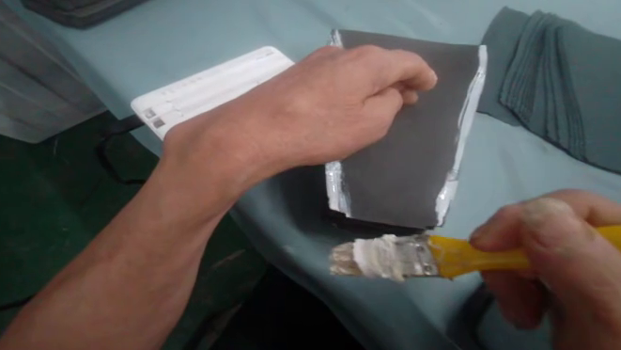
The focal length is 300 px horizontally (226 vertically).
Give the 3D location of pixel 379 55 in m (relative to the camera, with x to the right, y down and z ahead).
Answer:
(0.034, -0.078, 0.140)

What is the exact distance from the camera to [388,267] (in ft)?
0.517

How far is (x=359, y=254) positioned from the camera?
0.167 m

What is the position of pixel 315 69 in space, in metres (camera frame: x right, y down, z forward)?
(0.002, -0.065, 0.132)

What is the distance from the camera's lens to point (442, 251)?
5.60 inches

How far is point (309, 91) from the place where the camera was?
0.124 m

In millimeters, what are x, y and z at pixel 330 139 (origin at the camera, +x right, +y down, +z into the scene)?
(8, -21, 129)

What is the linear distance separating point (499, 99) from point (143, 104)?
342 mm

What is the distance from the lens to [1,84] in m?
0.682

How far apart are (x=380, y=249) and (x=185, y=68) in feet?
0.900

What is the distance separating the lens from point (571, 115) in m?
0.297

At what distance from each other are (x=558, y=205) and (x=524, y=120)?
24.2 cm

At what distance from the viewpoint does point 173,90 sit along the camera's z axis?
0.765ft

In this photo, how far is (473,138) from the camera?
0.934ft

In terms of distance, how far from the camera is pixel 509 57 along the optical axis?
1.087 ft
